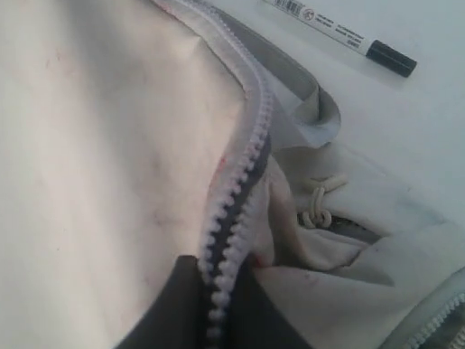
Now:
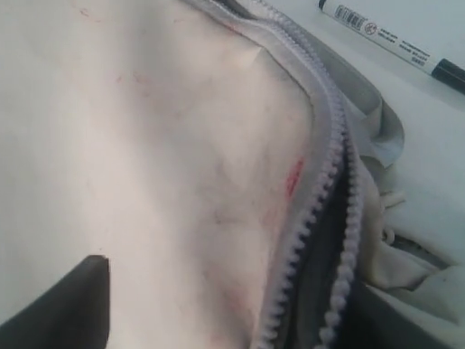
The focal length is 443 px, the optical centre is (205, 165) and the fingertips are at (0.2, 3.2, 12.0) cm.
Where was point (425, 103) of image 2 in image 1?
[361, 83]
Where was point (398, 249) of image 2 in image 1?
[330, 231]
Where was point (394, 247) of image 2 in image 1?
[327, 230]
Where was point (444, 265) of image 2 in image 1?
[376, 238]
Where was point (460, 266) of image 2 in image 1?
[391, 236]
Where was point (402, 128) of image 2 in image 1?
[338, 110]
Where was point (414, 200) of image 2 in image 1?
[353, 178]
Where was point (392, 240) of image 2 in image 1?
[329, 223]
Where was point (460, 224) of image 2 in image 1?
[392, 197]
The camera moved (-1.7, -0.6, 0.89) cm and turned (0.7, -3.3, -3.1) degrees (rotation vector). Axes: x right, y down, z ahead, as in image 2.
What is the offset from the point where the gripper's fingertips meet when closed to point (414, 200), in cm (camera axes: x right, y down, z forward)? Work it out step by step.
Same point in image 1: (353, 178)
Lens distortion: small
Corrected for the turn = (353, 178) rotated by (-0.7, 3.3, 3.1) degrees = (381, 193)
Shift in x = 381 − 414 = -33 px
Pixels from centre = 381 − 205 = 176 px
Depth = (focal length × move right − pixels from centre × move ahead) ÷ shift = (443 × (-1.7) − 176 × 0.89) ÷ (-33) = (-753.1 − 156.64) ÷ (-33) = -909.74 ÷ (-33) = 27.6 cm
Right of the camera = (x − centre x) × depth ÷ focal length = (414 − 205) × 27.6 ÷ 443 = 13.0 cm
Down from the camera = (y − centre y) × depth ÷ focal length = (200 − 165) × 27.6 ÷ 443 = 2.2 cm
Offset = (right, down, depth) − fingertips = (13.0, 2.2, 27.6) − (0.2, 3.2, 12.0) = (12.8, -1.0, 15.6) cm
Is that point where the fingertips would close? no
